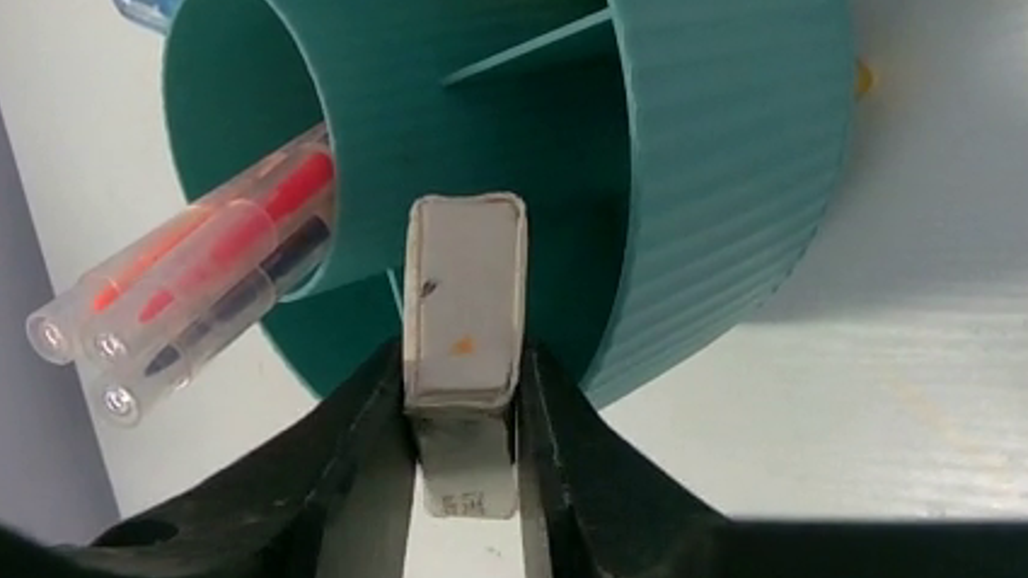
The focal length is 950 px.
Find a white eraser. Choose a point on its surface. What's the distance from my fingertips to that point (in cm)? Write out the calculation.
Where the fingertips would meet: at (465, 362), depth ≈ 14.9 cm
White eraser: at (463, 301), depth ≈ 13.4 cm
Forward = object depth - fingertip depth = 13.4 - 14.9 = -1.5 cm
Right of the fingertips ≈ 0.0 cm
Down from the fingertips ≈ -1.0 cm
Straight-line distance = √(forward² + right² + down²) = √((-1.5)² + 0.0² + (-1.0)²) = 1.8 cm
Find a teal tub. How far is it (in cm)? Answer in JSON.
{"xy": [724, 30], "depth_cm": 15.6}
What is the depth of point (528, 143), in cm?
18.7
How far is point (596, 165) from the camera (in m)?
0.209
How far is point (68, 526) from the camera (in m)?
0.708
